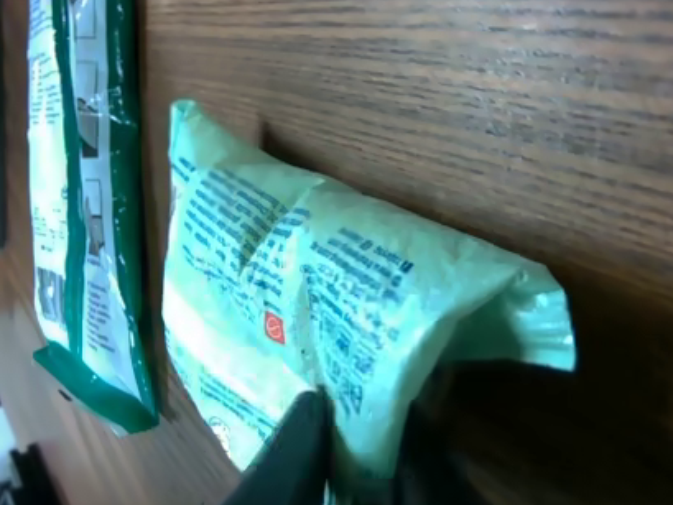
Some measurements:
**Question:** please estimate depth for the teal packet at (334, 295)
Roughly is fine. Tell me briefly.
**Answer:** About 9cm from the camera.

